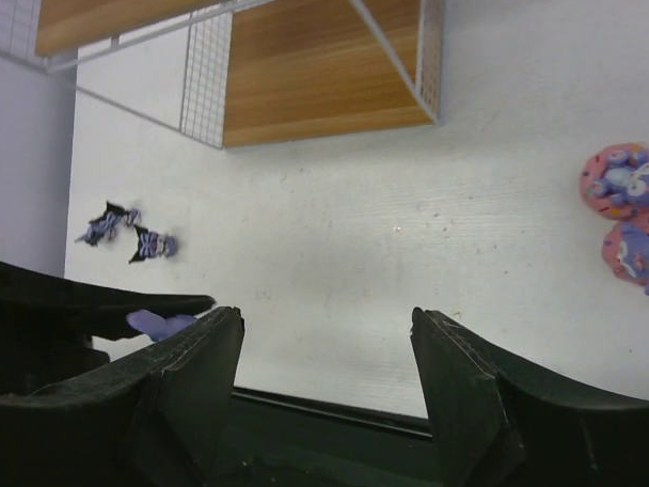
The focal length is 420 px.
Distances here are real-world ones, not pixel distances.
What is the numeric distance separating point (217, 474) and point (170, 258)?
0.978ft

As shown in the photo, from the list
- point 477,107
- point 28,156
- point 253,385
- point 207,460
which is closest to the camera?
point 207,460

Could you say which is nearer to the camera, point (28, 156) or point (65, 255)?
point (28, 156)

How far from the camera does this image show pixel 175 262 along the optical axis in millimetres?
607

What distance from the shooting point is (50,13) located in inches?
14.17

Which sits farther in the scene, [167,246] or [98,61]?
[98,61]

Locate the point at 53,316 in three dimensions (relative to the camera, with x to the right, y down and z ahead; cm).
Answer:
(-14.9, 4.0, 23.0)

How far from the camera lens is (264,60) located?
0.541 m

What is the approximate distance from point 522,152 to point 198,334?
1.235 feet

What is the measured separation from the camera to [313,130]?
1.628 ft

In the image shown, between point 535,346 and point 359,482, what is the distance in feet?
0.766

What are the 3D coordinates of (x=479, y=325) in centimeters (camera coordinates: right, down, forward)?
(14.9, 7.8, 40.1)

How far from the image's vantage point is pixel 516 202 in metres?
0.395

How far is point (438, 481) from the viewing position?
0.406 m

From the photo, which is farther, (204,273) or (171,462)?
(204,273)

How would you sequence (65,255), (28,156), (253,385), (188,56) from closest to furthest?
1. (253,385)
2. (188,56)
3. (28,156)
4. (65,255)

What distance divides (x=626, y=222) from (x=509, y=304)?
0.117 metres

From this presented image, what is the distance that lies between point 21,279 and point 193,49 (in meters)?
0.514

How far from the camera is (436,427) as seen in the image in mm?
125

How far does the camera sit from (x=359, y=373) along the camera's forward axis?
45.7cm

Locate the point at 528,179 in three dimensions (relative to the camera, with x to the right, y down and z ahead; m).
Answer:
(0.192, -0.060, 0.391)

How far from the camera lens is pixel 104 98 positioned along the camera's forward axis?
685mm

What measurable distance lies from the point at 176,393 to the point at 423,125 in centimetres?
41.0
